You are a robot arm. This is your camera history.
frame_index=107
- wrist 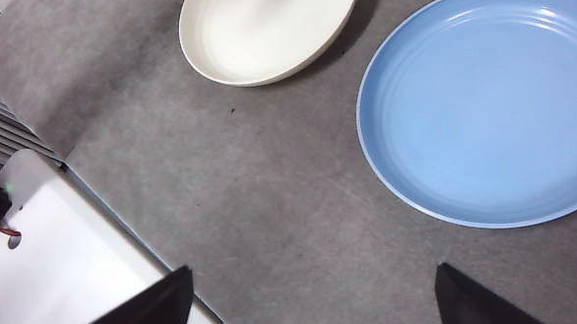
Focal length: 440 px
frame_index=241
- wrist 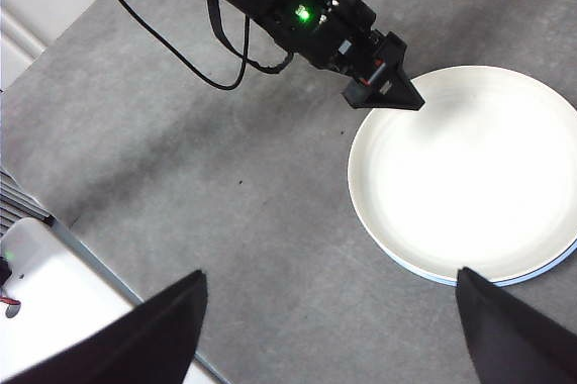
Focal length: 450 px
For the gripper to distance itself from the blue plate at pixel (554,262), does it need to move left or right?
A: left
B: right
A: left
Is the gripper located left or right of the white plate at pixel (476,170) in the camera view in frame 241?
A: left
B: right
A: left
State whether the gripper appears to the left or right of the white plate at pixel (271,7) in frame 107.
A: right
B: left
A: right
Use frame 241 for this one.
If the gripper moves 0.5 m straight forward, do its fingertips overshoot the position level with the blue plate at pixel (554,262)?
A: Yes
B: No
A: Yes
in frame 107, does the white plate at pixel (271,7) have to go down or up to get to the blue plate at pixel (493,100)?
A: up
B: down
B: down
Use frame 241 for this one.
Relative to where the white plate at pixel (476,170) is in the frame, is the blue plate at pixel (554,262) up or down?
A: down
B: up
A: down
